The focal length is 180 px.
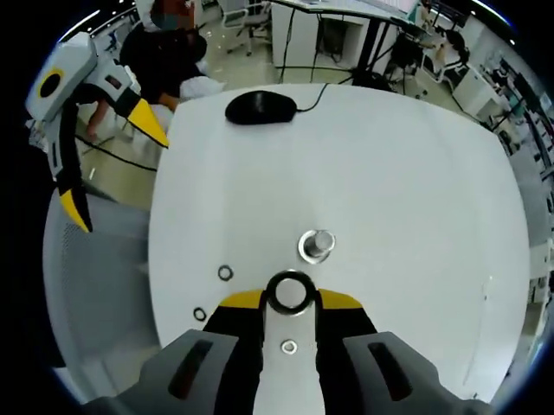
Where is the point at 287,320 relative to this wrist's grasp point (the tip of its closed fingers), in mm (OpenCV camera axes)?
(1, 60, 55)

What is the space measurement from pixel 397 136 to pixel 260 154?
233mm

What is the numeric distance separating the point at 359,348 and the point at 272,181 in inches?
8.05

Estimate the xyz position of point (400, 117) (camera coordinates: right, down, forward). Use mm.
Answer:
(223, -182, 267)

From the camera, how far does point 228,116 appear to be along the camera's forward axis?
0.809ft

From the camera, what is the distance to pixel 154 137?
111 mm

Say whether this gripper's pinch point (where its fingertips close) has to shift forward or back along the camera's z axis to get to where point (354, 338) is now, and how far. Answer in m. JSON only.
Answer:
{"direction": "back", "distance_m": 0.072}

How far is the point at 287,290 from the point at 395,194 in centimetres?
18.9

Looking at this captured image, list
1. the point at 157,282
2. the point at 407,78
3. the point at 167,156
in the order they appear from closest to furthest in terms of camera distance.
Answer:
the point at 157,282
the point at 167,156
the point at 407,78

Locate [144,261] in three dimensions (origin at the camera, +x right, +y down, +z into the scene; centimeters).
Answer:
(-20.2, 7.3, 20.6)

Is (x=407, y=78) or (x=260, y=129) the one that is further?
(x=407, y=78)

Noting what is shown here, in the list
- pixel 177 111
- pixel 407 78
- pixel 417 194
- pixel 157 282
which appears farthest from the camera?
pixel 407 78

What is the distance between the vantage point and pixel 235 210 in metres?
0.217

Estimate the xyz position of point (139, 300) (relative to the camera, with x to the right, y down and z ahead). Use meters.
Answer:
(-0.207, 0.128, 0.181)

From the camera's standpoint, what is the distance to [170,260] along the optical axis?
7.86 inches

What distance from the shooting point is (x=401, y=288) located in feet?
0.612

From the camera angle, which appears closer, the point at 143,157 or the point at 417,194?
the point at 417,194

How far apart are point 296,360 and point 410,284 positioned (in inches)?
6.84

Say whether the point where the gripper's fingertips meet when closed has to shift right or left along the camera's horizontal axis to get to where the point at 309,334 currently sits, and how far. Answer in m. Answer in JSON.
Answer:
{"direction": "right", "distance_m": 0.025}

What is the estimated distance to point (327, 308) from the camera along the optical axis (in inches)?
3.17

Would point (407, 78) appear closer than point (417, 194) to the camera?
No

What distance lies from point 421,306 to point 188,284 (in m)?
0.313

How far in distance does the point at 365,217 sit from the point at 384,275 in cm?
7.7

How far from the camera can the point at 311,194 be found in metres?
0.222

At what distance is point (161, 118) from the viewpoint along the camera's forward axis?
22.89 inches

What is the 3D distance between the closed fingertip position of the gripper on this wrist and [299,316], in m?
0.080

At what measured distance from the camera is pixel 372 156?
239 millimetres
